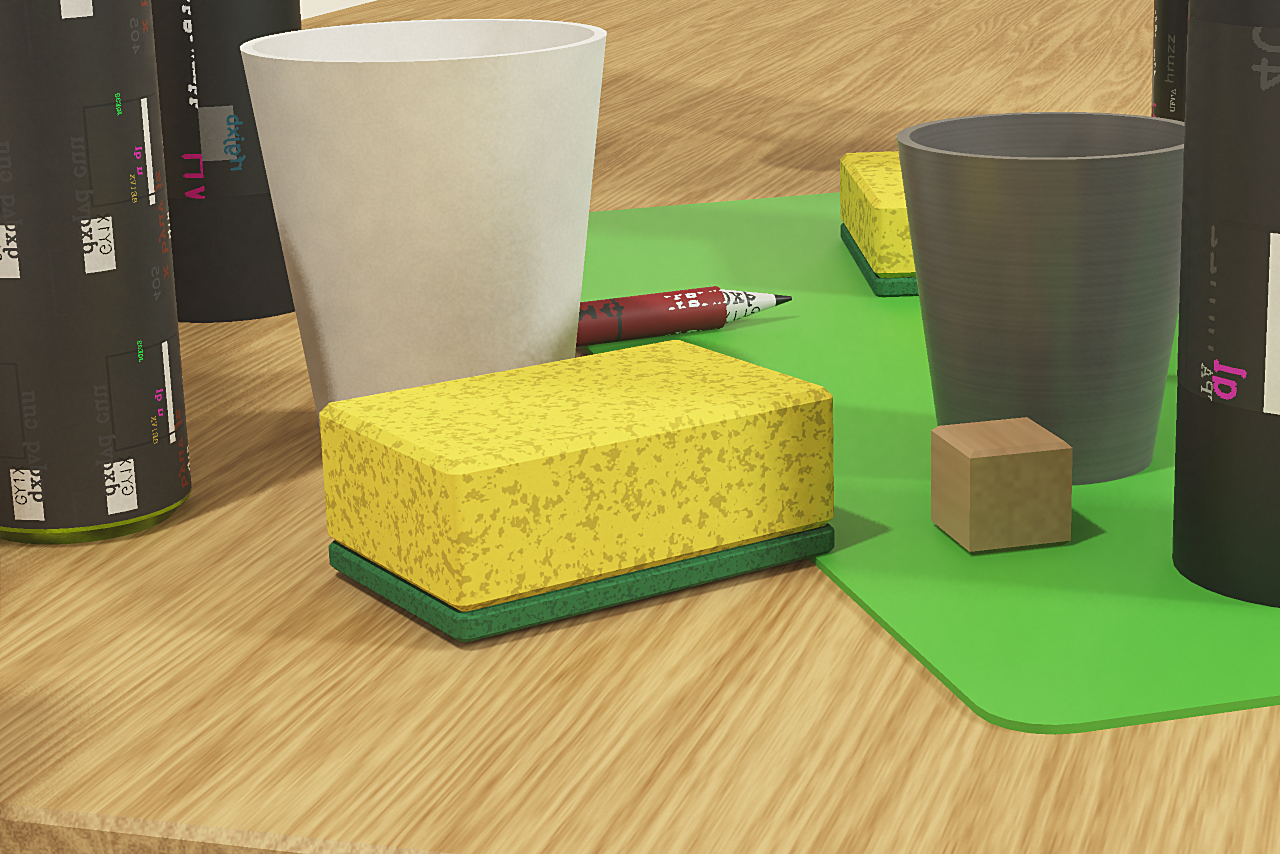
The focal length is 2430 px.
From the viewpoint of this photo, the sponge located at 576,484 is 48.5 centimeters away.
The estimated depth of the cube located at 1001,485 from the camera is 51.8 centimeters.
In the depth comparison of pixel 466,42 and the cup located at 1050,273, the closer one is the cup located at 1050,273.
The distance from the camera to pixel 898,323 is 73.3 centimeters.
Measured from the camera, pixel 322,138 is 57.8 centimeters away.
Pixel 338,633 and pixel 326,100 differ in depth, and the closer of them is pixel 338,633.
Measured from the camera, pixel 133,164 is 54.1 centimeters away.
